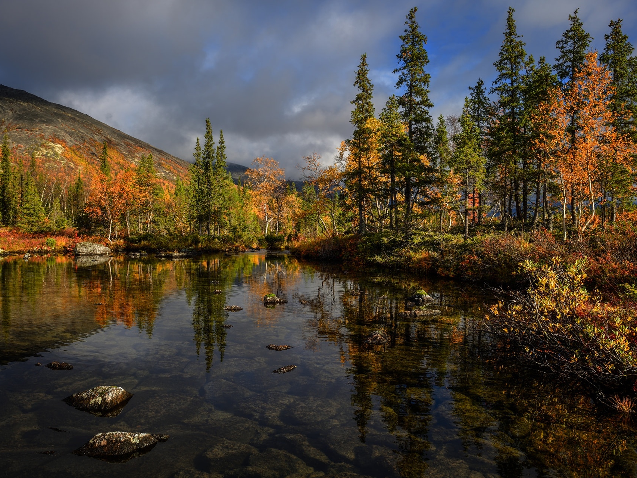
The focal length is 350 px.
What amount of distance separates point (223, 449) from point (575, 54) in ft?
132

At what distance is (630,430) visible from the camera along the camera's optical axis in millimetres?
6788

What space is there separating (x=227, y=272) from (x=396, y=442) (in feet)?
86.5

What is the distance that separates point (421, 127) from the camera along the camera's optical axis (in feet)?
111

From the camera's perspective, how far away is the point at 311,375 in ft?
30.3

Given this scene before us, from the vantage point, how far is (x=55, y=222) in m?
64.7

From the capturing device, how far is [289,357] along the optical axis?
10.5 meters

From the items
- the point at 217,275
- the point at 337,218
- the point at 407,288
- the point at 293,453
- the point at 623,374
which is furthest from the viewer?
the point at 337,218

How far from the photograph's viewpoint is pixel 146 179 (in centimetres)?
6270

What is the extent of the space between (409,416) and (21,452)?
695cm

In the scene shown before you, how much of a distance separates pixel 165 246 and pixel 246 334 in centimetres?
4599

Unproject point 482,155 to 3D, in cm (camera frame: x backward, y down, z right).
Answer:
(-4060, -933, 1831)

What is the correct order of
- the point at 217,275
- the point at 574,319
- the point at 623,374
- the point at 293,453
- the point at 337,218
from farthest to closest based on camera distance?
1. the point at 337,218
2. the point at 217,275
3. the point at 574,319
4. the point at 623,374
5. the point at 293,453

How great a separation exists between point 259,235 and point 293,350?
207 ft

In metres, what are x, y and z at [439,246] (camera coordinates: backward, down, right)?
(-29.42, 0.60, 9.80)

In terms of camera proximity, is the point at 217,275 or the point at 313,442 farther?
the point at 217,275

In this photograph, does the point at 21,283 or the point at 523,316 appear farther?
the point at 21,283

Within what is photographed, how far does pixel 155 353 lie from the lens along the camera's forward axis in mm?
10456

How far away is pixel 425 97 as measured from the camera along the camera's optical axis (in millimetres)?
33235

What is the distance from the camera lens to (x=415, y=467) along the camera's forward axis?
5720mm

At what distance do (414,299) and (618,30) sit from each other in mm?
38693

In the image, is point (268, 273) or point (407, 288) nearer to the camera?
point (407, 288)

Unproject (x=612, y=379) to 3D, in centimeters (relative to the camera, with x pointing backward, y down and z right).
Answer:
(-772, 295, 616)
